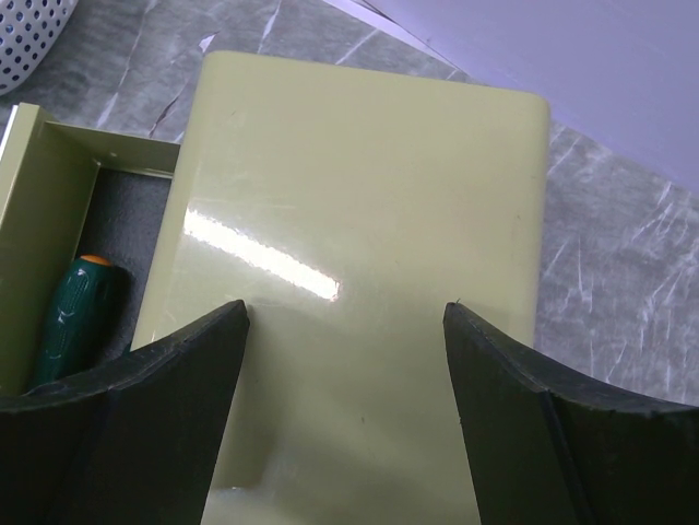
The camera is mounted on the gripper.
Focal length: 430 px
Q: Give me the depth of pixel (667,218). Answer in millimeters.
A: 396
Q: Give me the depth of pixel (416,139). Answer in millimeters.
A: 163
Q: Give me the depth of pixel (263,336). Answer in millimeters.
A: 150
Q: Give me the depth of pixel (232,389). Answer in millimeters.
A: 135
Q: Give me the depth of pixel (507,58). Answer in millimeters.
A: 399
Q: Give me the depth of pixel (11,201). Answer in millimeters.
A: 205
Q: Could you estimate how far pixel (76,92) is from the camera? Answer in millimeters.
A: 348
